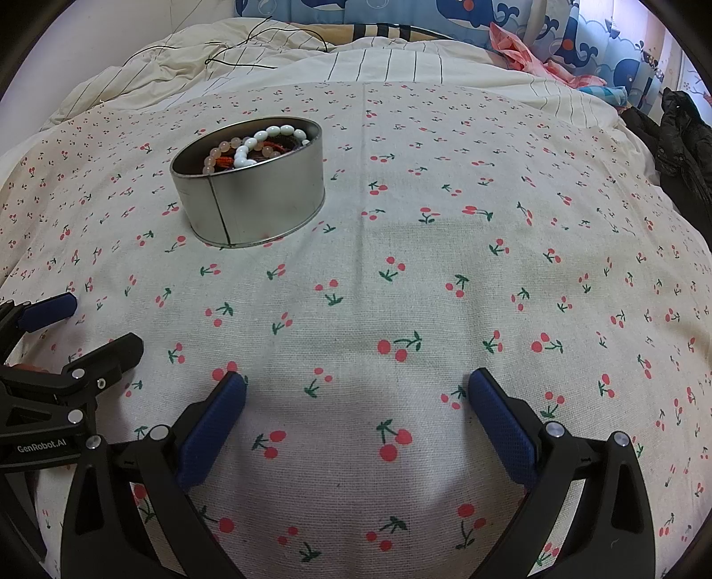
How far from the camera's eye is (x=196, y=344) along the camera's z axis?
0.11 meters

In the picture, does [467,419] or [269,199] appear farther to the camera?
[269,199]

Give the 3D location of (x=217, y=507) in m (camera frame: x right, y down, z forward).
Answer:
(-0.052, 0.078, 0.070)

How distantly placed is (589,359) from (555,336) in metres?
0.03

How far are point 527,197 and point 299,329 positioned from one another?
0.17 meters

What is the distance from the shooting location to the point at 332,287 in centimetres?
12.4

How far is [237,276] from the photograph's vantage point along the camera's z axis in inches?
5.07

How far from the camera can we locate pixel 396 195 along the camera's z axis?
15.9 centimetres

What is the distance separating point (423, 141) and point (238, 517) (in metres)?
0.28

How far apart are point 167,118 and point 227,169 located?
362 millimetres

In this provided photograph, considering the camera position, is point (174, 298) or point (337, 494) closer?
point (337, 494)

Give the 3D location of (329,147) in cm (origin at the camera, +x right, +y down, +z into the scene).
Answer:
(-2.3, -12.9, 20.8)

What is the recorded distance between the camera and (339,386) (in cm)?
10.0

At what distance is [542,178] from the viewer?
0.18 m

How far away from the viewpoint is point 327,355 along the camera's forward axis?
10.8 cm

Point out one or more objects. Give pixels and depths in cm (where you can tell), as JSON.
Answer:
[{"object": "white bead bracelet", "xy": [262, 136]}, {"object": "black jacket", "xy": [681, 147]}, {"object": "pale pink bead bracelet", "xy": [213, 157]}, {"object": "cherry-print cloth", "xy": [400, 289], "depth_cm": 12.3}, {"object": "round silver tin", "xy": [253, 200], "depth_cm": 12.8}]

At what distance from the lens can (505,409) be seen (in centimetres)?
7.4

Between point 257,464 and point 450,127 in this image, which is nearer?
point 257,464
